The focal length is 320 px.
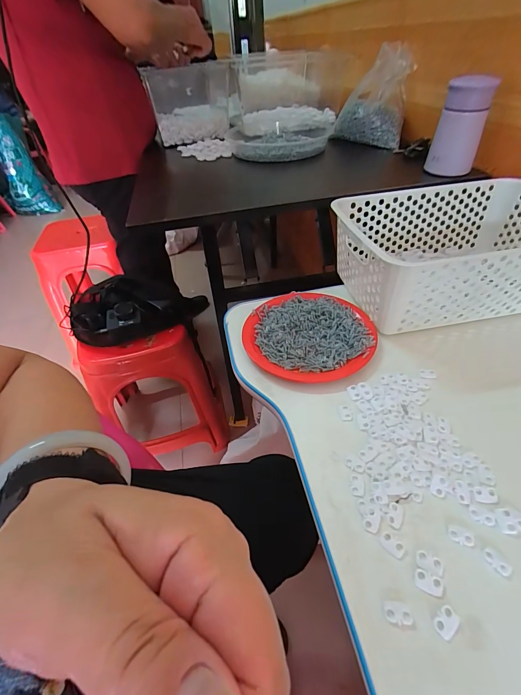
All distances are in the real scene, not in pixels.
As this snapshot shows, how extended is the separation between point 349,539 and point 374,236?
0.429 metres

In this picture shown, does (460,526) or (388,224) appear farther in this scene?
(388,224)

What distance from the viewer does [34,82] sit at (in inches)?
25.89

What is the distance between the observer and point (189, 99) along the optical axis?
3.859ft

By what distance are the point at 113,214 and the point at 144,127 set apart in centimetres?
22.9

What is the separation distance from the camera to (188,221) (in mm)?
507

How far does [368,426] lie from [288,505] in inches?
7.00

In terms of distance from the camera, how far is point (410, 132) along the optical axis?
67.3cm

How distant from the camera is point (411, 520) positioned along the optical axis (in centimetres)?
25.9

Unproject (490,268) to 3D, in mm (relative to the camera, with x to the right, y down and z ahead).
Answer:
(248, -85, 345)

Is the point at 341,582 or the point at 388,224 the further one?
the point at 388,224

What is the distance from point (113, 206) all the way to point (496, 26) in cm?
83.0

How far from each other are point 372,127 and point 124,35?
20.16 inches

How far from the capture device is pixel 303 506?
1.362ft

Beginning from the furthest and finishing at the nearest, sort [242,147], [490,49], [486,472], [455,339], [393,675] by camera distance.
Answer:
[242,147]
[490,49]
[455,339]
[486,472]
[393,675]

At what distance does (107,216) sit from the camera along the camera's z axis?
86.9cm

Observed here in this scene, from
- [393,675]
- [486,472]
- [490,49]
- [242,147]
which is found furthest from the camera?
[242,147]

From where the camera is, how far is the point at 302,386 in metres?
0.363

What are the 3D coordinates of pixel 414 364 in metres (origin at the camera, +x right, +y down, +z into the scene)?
(0.180, 0.020, 0.374)

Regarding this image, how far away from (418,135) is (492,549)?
748 millimetres

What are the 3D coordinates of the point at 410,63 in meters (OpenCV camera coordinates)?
(0.293, -0.555, 0.626)

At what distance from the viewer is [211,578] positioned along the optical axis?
0.086 m

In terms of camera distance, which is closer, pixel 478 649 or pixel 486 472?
pixel 478 649
